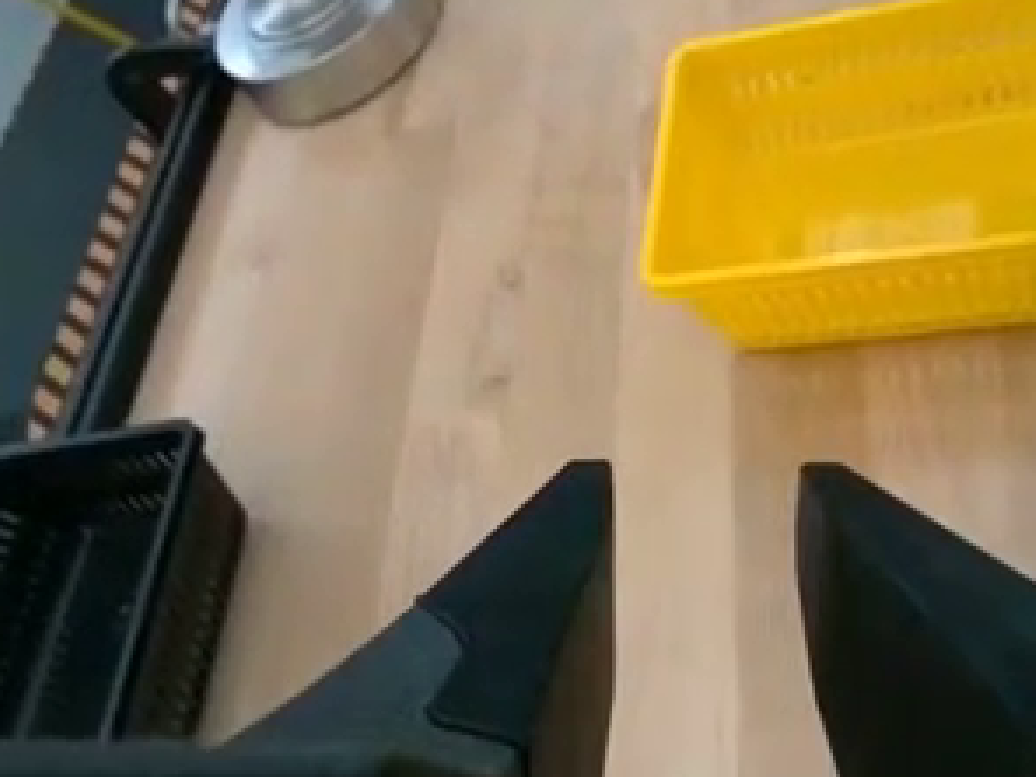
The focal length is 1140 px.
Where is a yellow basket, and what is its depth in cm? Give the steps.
Location: (890, 159)
Opposite edges: (856, 10), (903, 332)
Apparent size = √((903 - 856)² + (332 - 10)²) = 325 px
True size ≈ 11.8 cm
Distance from the camera = focal length · true size / apparent size = 1140 · 11.8 / 325 = 41.4 cm
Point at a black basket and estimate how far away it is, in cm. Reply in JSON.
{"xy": [64, 645], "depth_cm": 46.3}
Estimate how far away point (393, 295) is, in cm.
51.5
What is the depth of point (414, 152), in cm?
56.5
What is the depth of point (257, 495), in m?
0.481
